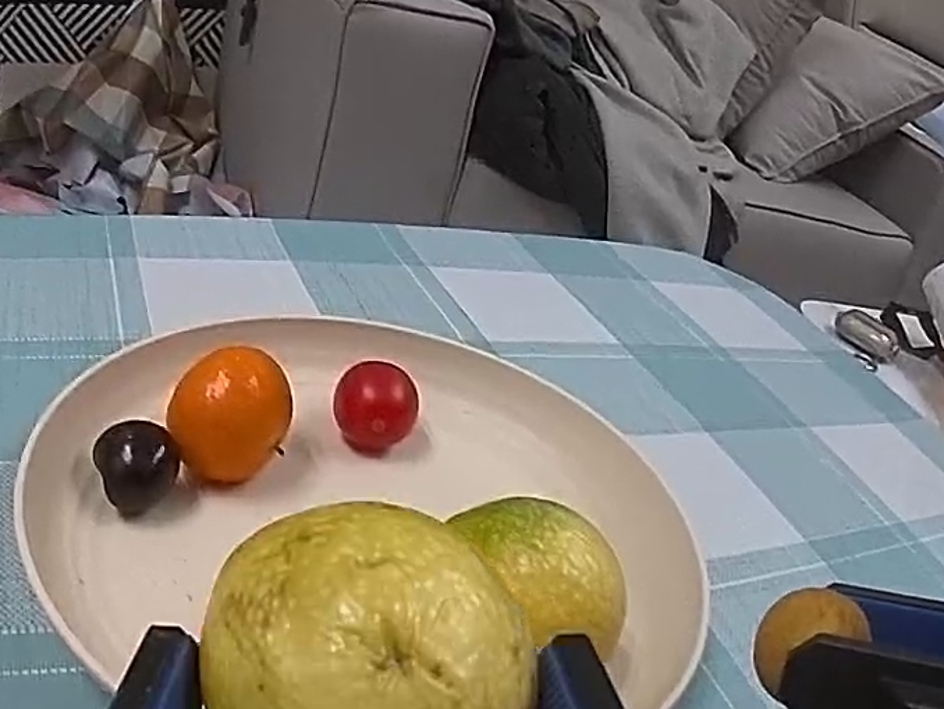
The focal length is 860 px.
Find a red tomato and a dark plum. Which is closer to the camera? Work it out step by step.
Red tomato: pixel (375, 404), depth ~ 28.1 cm
Dark plum: pixel (137, 465), depth ~ 23.5 cm
Comparison: 23.5 < 28.1
Answer: dark plum
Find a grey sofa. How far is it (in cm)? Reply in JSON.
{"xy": [813, 229], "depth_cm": 123.2}
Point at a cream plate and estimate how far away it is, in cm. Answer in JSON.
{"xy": [110, 585], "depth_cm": 22.0}
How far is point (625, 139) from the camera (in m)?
1.05
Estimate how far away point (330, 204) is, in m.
1.00
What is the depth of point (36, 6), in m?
1.34
